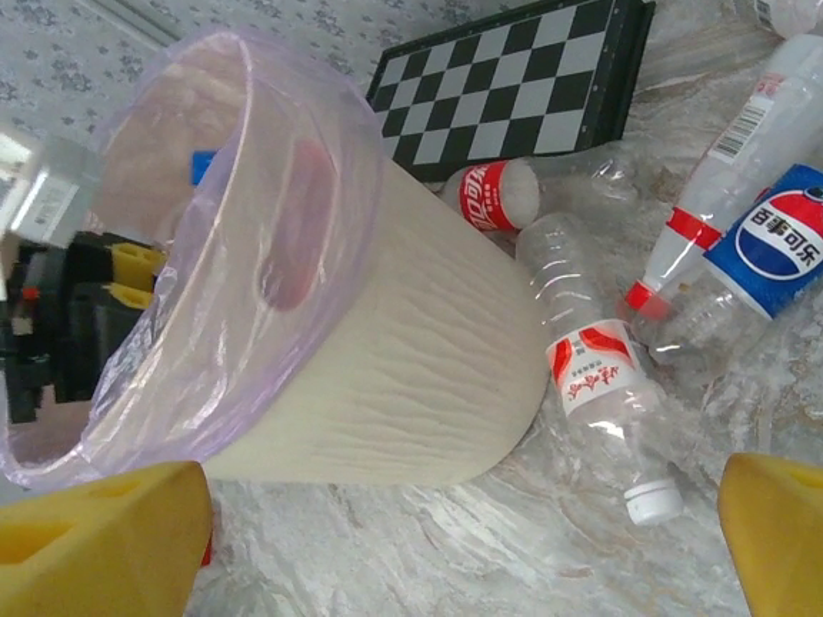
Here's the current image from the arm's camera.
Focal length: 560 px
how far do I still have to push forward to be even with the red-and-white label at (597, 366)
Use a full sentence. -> In the pointing direction, the distance still to close between the jaws and the red-and-white label at (597, 366) is 22.7 centimetres.
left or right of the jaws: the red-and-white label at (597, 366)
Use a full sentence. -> The red-and-white label at (597, 366) lies to the gripper's right.
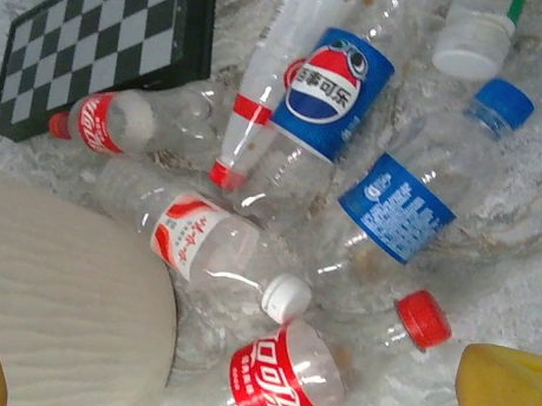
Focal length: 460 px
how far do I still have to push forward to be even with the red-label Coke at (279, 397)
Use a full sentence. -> In the pointing direction, the distance still to close between the jaws and the red-label Coke at (279, 397) is 12.2 centimetres.
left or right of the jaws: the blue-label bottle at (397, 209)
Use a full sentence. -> The blue-label bottle at (397, 209) lies to the gripper's right.
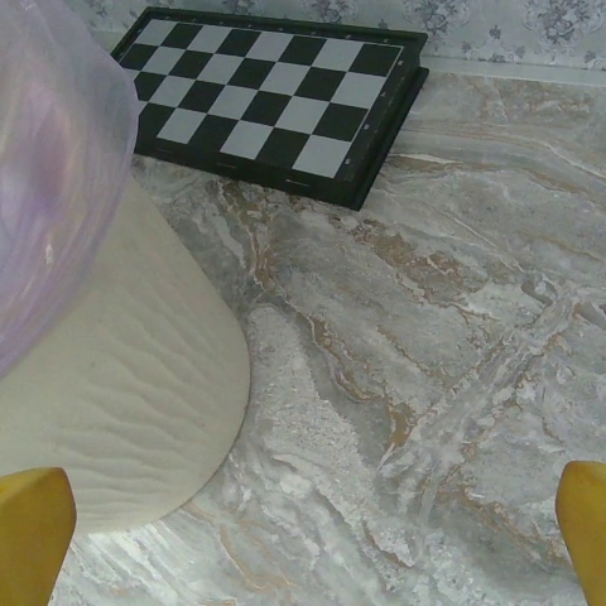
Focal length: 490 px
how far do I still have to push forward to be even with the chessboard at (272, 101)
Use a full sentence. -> In the pointing direction, the distance still to close between the jaws and the chessboard at (272, 101) is 44.1 centimetres.
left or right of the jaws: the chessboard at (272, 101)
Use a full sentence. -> The chessboard at (272, 101) lies to the gripper's left.
